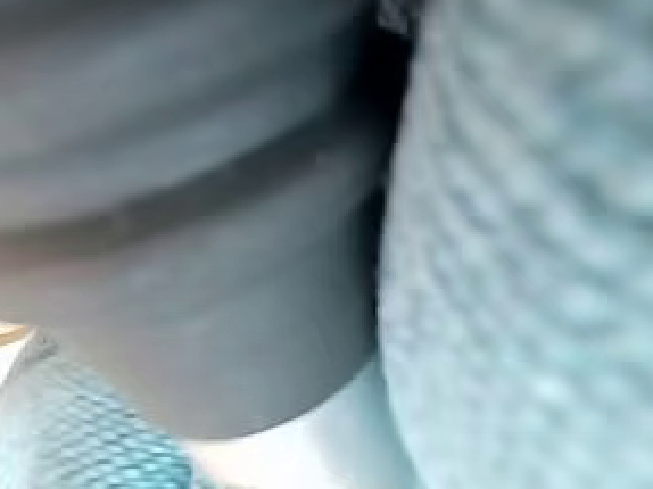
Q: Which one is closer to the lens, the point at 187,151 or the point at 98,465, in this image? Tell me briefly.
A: The point at 187,151, I think.
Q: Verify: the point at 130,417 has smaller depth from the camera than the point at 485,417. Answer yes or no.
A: no
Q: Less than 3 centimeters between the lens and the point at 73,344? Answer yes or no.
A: no
